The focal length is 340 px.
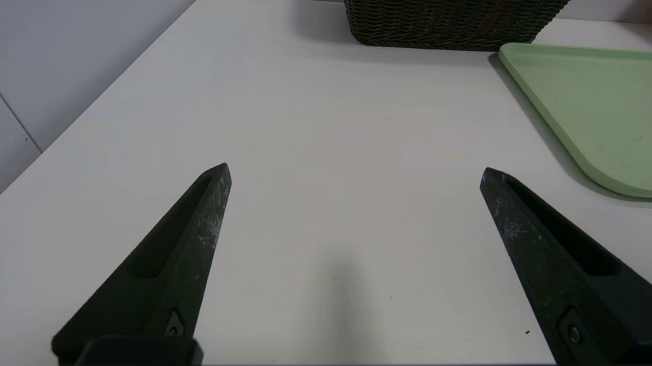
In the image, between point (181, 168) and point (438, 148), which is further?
point (438, 148)

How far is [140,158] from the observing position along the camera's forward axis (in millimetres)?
262

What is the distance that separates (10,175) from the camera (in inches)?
9.87

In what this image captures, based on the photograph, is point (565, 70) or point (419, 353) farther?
point (565, 70)

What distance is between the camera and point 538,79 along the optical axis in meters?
0.386

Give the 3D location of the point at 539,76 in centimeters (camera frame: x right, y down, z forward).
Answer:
(24.9, -12.4, 39.1)

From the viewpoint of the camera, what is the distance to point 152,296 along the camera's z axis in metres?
0.069

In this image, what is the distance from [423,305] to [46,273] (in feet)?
0.690

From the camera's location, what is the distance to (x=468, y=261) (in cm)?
20.5

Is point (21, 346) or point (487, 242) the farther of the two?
point (487, 242)

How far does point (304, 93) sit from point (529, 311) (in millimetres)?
263

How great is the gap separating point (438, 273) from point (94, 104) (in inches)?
12.90

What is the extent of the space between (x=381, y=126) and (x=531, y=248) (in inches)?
8.78

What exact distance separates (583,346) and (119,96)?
1.232 feet

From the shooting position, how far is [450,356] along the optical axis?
0.165 meters

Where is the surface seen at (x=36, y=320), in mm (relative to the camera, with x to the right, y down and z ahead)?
(-146, 69, 170)

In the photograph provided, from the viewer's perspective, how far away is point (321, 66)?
0.388m

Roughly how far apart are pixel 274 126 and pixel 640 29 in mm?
632

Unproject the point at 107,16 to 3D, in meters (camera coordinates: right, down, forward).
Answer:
(-0.223, -0.170, 0.345)

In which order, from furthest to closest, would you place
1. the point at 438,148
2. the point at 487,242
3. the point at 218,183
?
the point at 438,148 > the point at 487,242 > the point at 218,183

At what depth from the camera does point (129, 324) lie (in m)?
0.063

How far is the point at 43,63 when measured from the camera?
0.897ft

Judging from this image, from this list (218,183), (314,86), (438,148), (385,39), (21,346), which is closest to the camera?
(218,183)
